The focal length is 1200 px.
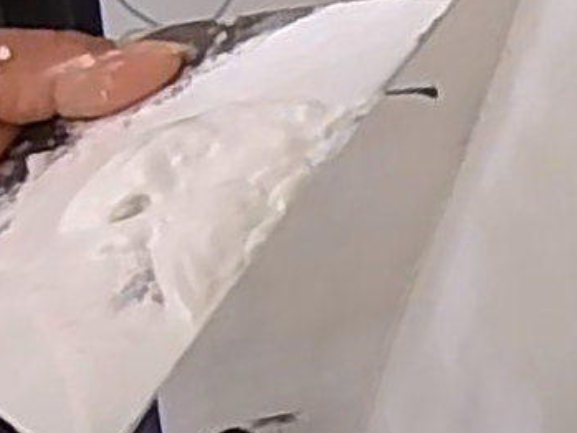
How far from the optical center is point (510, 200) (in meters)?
1.323

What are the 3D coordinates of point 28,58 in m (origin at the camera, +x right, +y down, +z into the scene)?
(-0.063, -0.038, 0.289)

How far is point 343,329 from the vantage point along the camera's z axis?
198.1 centimetres

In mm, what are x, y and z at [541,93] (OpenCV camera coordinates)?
(248, -121, 1192)

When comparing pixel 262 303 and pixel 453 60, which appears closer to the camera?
pixel 453 60

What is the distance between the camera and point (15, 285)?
0.255m

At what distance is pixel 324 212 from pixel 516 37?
51.7 cm

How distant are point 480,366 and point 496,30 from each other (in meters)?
0.498

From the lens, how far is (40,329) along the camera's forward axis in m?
0.240

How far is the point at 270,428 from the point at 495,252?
1150 mm

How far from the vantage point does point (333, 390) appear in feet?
7.112

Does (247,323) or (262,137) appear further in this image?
(247,323)

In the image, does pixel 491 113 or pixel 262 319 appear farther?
pixel 262 319

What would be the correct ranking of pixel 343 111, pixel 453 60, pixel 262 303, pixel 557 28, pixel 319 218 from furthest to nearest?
pixel 262 303 > pixel 319 218 > pixel 453 60 > pixel 557 28 > pixel 343 111

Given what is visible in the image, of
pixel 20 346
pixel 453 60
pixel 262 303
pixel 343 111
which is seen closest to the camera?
pixel 20 346

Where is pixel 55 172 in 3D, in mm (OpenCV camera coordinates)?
(-57, -11, 289)

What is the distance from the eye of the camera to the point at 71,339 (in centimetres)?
23.4

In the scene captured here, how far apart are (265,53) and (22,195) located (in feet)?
0.230

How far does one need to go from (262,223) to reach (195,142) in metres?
0.032

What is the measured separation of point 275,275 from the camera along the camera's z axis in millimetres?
1852

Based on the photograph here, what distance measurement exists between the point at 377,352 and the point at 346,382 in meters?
0.138

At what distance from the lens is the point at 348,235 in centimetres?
172.7

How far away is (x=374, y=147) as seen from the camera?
57.66 inches
